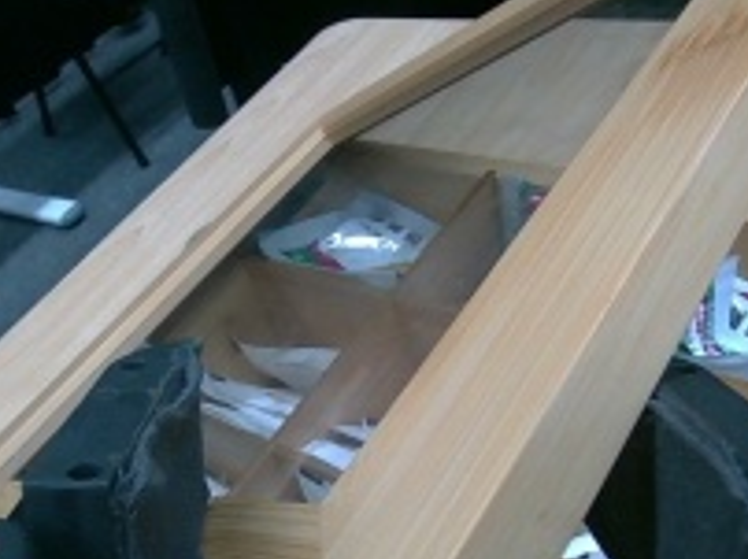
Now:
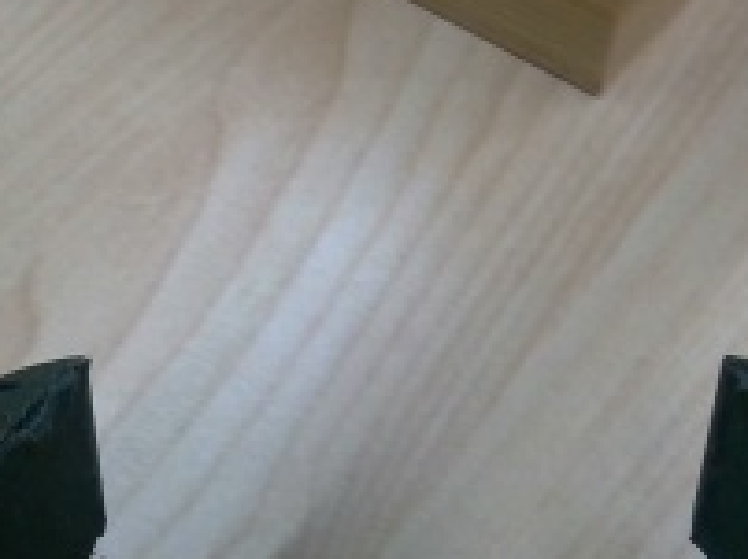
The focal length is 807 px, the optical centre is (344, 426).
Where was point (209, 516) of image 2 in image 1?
out of view
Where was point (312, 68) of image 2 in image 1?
out of view
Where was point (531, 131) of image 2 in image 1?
out of view
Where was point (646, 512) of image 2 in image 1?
out of view
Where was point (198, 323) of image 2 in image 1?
out of view
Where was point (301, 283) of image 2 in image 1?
out of view
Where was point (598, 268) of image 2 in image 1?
out of view
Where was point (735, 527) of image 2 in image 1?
on the gripper
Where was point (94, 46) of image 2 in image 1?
out of view
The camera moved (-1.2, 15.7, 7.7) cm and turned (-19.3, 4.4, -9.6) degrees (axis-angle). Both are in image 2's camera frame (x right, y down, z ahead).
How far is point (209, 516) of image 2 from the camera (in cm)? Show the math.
In image 1: out of view, so can't triangulate
Depth by eye ≈ 12.9 cm
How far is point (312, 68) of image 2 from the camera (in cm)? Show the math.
In image 1: out of view, so can't triangulate
Depth by eye ≈ 16.2 cm
